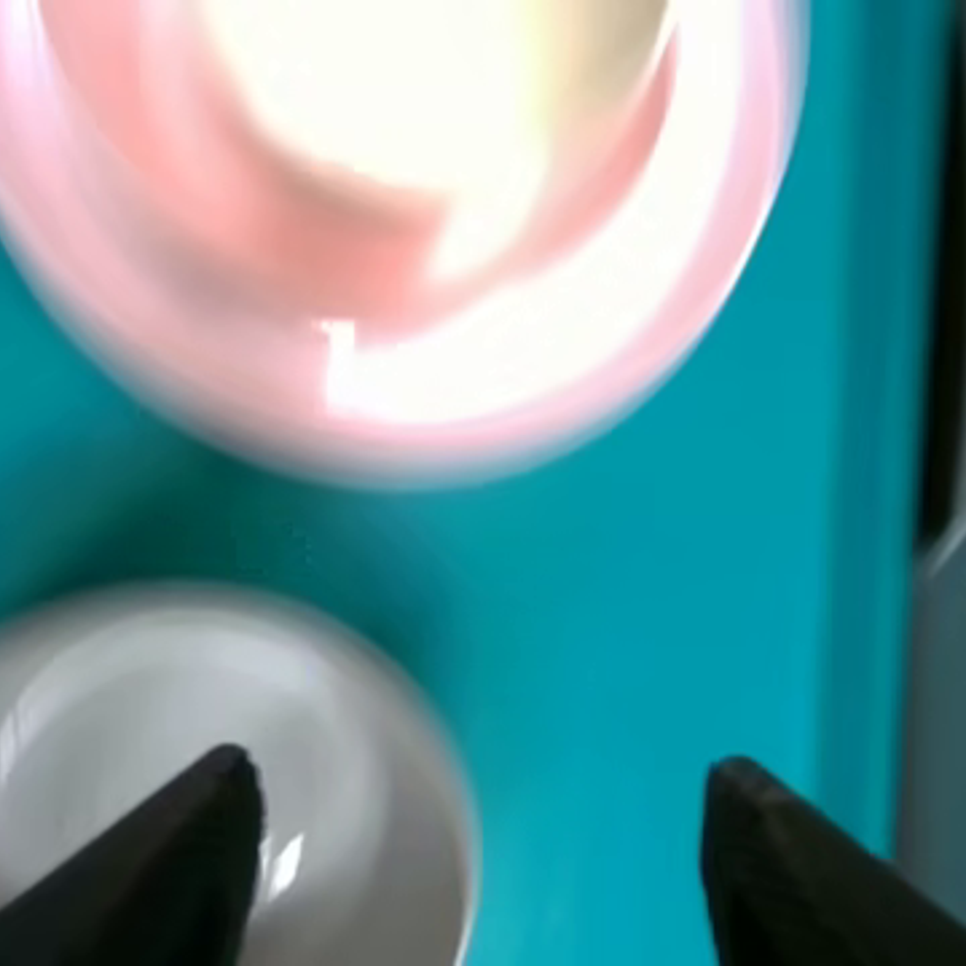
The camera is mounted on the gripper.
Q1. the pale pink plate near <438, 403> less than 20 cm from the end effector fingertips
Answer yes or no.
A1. yes

